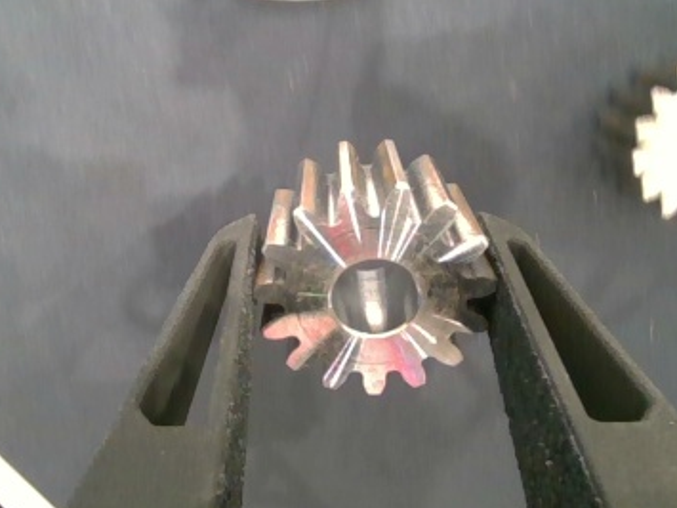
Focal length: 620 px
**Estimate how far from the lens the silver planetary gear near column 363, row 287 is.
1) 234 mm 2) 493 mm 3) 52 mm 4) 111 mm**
4

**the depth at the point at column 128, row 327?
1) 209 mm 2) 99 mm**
1

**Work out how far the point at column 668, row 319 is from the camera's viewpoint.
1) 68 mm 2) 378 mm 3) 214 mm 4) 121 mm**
3

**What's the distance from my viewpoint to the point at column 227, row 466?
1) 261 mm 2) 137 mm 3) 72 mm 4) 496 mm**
3

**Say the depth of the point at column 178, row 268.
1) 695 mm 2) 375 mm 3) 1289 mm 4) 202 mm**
4

